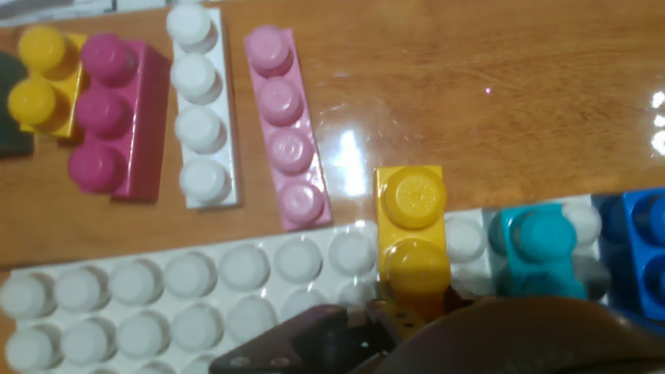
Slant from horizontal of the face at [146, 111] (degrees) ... 87
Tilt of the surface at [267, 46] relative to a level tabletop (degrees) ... 3
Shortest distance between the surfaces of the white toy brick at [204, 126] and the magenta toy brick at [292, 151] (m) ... 0.013
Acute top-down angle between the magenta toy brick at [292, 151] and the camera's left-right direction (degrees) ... 78
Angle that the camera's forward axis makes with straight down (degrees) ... 5
